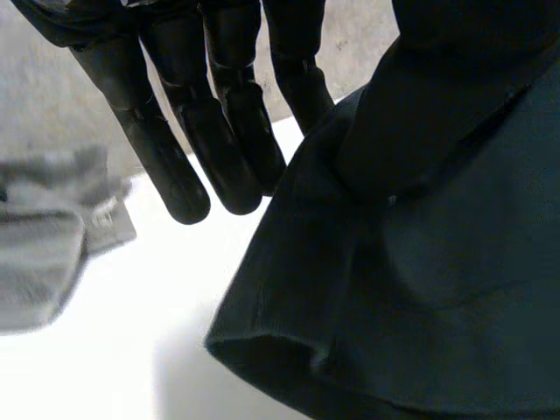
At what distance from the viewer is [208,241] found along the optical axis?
0.299 meters

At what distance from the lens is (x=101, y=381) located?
187 millimetres

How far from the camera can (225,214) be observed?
1.117ft

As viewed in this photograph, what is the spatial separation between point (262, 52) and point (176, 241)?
0.496 m

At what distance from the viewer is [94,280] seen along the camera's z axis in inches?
11.21

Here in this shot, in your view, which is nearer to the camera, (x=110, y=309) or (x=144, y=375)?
(x=144, y=375)

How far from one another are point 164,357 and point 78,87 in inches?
20.31

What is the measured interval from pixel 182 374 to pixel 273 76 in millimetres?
631

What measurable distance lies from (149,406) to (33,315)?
5.20 inches

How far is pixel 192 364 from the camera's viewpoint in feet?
0.598

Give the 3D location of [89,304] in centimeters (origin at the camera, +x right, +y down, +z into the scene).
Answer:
(-14.3, 6.9, 25.5)

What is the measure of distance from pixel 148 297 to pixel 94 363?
55 millimetres

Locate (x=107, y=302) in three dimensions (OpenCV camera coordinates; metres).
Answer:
(-0.128, 0.066, 0.251)

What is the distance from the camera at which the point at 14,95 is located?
506mm

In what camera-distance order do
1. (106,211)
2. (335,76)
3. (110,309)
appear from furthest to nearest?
(335,76)
(106,211)
(110,309)

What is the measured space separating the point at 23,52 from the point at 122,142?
0.180m

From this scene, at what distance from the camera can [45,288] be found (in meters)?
0.254

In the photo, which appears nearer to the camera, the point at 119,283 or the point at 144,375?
the point at 144,375

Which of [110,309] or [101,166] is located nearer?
[110,309]

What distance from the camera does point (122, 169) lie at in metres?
0.605

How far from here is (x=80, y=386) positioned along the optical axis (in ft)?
0.614

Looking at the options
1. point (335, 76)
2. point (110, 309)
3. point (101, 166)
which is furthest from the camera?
point (335, 76)

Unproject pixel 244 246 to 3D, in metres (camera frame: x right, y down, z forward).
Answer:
(-0.029, 0.027, 0.275)
